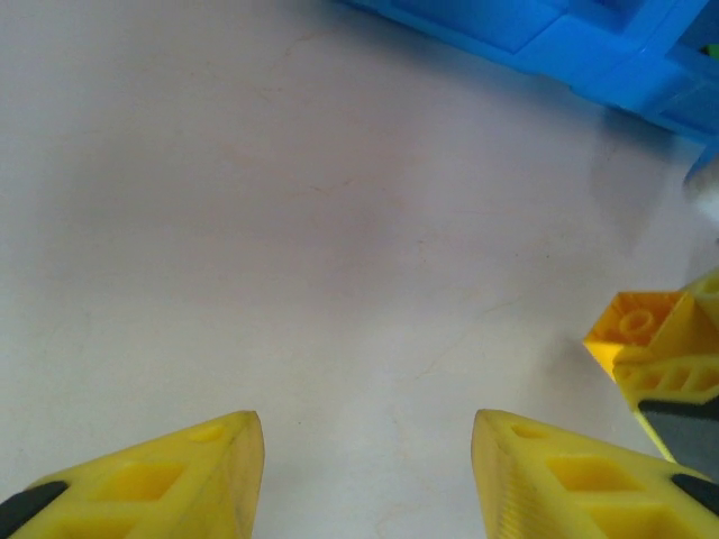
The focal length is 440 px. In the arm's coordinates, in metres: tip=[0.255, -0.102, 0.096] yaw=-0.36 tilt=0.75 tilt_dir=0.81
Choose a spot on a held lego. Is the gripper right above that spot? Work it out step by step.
Held lego: pixel (643, 323)
Going straight down, the gripper lands at: (292, 406)
Error right in the picture ≈ 0.139 m
Error up in the picture ≈ 0.031 m
Picture right, in the arm's axes = (cos(yaw), sin(yaw)) = (cos(-0.36), sin(-0.36)) = (0.936, -0.352)
Picture up, in the arm's axes = (-sin(yaw), cos(yaw)) = (0.352, 0.936)
Move = error right × picture right + error up × picture up = 0.139 × (0.936, -0.352) + 0.031 × (0.352, 0.936) = (0.141, -0.020) m
Target = tip + move = (0.255, -0.102) + (0.141, -0.020) = (0.396, -0.122) m
Length of the move = √(0.141² + (-0.020)²) = 0.142 m
Lined up (within 0.02 m)? 0.142 ≥ 0.02, so no
